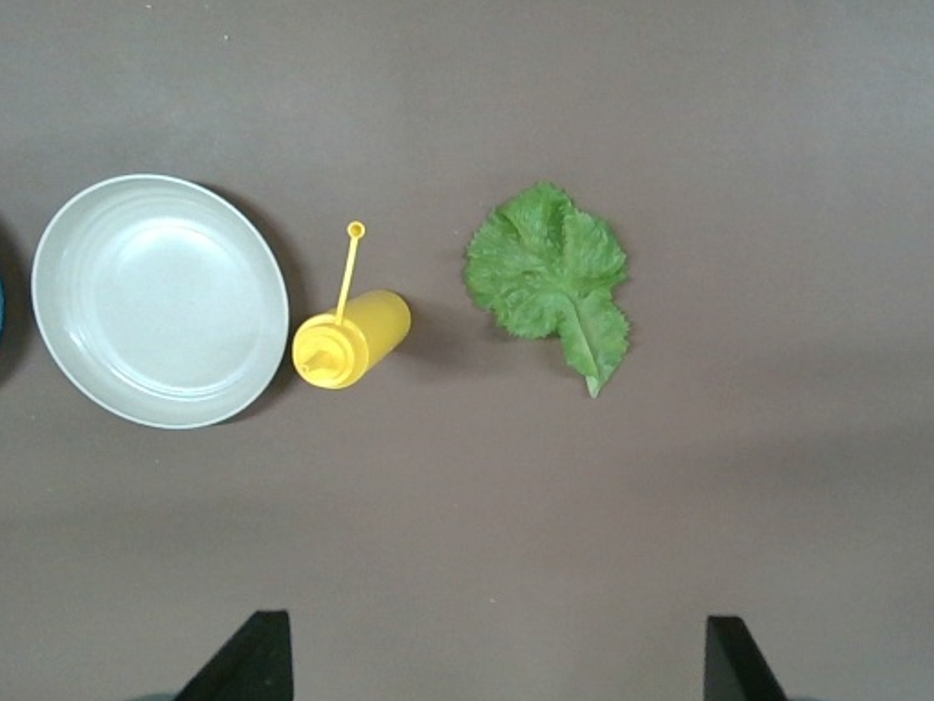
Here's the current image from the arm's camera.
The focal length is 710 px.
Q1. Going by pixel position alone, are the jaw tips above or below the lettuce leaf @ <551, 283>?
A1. The jaw tips appear below the lettuce leaf @ <551, 283> in the image.

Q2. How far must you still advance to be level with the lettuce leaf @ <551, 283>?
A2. Something like 16 in.

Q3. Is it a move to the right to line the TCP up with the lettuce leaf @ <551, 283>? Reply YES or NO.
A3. YES

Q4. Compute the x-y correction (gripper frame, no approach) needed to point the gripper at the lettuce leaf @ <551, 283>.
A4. It's 1 in to the right and 3 in up in the gripper's frame.

